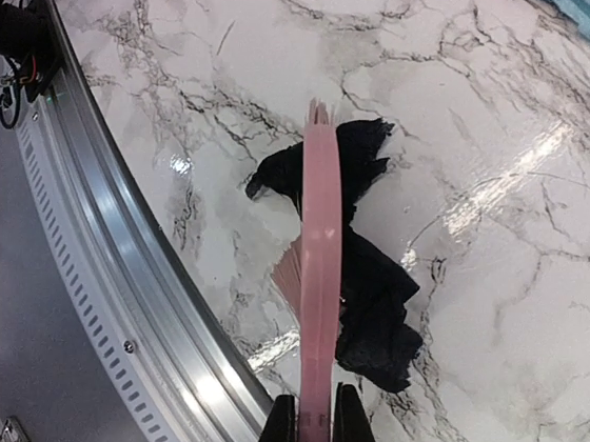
nearer the camera, the surface at (x=523, y=5) or the surface at (x=87, y=183): the surface at (x=523, y=5)
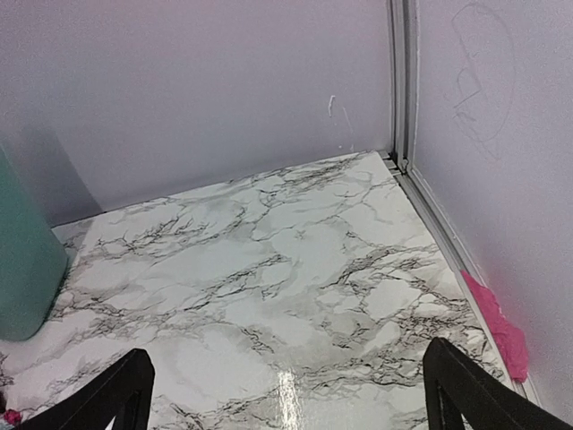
nearer the camera, the surface at (x=327, y=151) or the surface at (x=94, y=71): the surface at (x=94, y=71)
